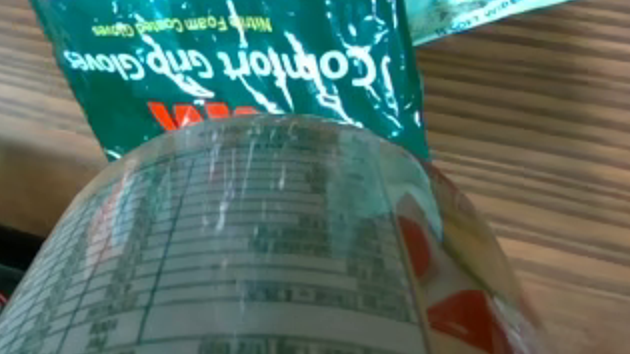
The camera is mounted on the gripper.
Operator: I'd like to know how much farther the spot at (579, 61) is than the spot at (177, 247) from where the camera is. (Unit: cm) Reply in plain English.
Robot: The depth gap between the spot at (177, 247) and the farther spot at (579, 61) is 13.4 cm.
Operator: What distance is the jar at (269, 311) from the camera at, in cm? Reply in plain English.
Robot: The distance between the lens and the jar at (269, 311) is 6.2 cm.
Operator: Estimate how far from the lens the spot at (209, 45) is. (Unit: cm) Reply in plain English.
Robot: The photo places the spot at (209, 45) at a depth of 17.8 cm.
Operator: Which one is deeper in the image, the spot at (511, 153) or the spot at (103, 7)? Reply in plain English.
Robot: Checking the spot at (103, 7) against the spot at (511, 153), the farther from the camera turns out to be the spot at (511, 153).
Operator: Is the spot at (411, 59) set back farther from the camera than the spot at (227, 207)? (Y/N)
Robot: Y
